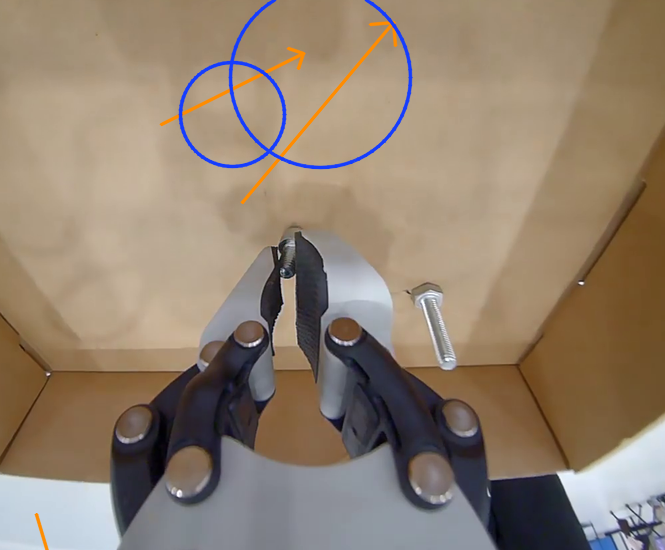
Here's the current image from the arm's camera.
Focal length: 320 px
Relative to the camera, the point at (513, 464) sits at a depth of 0.17 metres.
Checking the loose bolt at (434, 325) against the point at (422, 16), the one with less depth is the point at (422, 16).
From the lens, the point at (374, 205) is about 0.12 metres away.
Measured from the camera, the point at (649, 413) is 0.13 metres away.
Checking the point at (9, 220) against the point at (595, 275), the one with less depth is the point at (9, 220).
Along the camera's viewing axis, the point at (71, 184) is 0.11 metres out.
